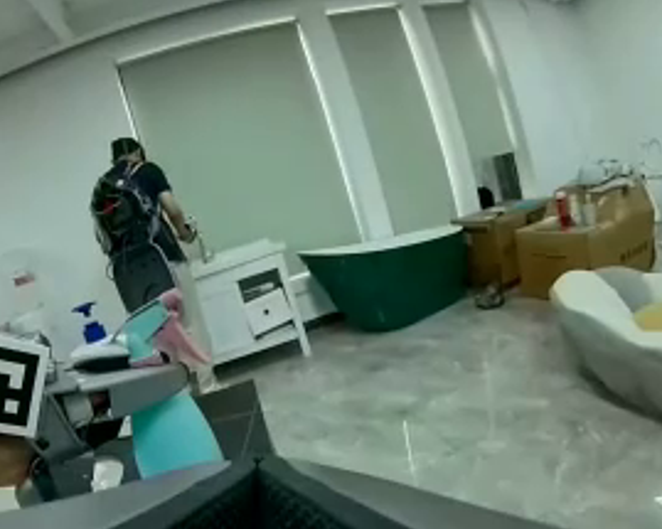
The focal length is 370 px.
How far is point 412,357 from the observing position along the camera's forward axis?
2162mm

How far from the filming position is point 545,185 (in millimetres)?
3598

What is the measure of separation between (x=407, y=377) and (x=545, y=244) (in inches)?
49.48

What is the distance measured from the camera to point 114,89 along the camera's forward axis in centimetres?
235.6

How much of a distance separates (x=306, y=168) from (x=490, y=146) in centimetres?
190.6

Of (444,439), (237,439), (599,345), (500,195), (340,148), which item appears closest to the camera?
(237,439)

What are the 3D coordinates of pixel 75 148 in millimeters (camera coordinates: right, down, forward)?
(-1877, -894, 2294)

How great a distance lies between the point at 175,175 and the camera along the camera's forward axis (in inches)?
104.91

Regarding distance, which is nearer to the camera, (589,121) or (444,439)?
(444,439)

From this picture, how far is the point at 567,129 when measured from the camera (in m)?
3.65

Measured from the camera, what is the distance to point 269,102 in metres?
2.85

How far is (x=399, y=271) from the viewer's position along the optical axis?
253.0 cm

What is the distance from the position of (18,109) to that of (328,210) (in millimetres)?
2651

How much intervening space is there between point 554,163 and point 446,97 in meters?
1.38

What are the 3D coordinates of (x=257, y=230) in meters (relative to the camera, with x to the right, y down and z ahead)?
(-0.584, -0.279, 2.922)

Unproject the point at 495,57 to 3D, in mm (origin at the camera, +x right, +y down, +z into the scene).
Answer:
(1697, -2029, 3410)

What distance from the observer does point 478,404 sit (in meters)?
1.57

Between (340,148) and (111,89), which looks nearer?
(111,89)

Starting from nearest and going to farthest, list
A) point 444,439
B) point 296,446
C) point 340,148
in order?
point 444,439
point 296,446
point 340,148

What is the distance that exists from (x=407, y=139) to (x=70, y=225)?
9.477 ft

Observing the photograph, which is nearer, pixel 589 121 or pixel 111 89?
pixel 111 89

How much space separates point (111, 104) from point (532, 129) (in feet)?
12.57

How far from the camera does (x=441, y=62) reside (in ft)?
10.65
